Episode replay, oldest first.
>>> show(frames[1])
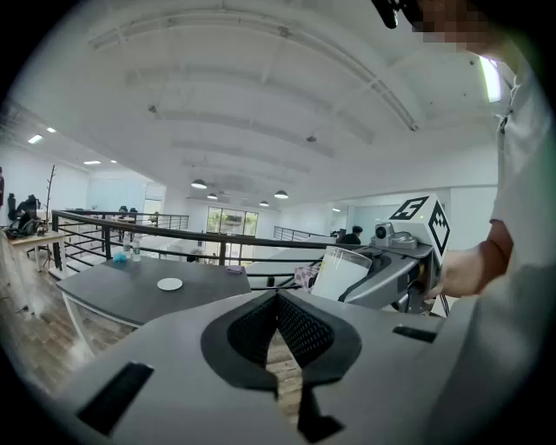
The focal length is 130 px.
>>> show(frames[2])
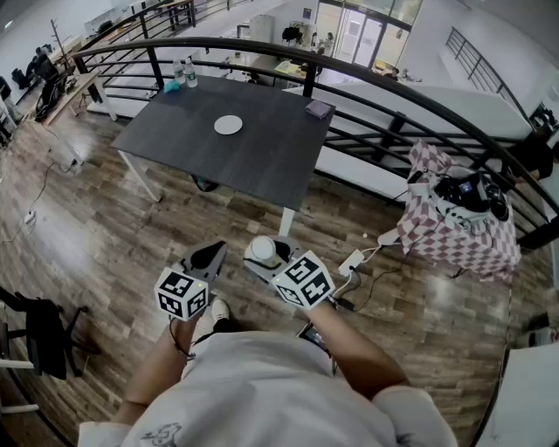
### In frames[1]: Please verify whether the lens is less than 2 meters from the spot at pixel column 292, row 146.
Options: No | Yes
No

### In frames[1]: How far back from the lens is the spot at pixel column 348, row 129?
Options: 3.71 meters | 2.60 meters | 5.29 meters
2.60 meters

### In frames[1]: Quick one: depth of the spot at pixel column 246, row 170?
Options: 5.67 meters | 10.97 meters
5.67 meters

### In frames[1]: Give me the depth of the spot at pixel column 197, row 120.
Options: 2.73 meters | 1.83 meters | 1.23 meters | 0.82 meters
2.73 meters

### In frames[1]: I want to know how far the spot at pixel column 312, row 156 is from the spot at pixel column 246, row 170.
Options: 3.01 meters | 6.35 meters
3.01 meters

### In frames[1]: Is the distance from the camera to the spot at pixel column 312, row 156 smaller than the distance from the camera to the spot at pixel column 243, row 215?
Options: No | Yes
Yes

